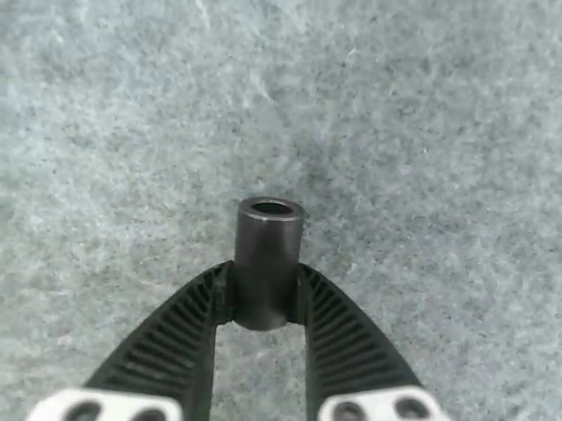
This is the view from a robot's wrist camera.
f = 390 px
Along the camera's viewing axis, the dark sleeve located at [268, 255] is 11 cm out.
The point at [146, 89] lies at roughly 13 cm from the camera.
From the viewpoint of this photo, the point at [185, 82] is 13 cm away.
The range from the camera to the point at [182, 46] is 13 cm.
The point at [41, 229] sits 14 cm from the camera.
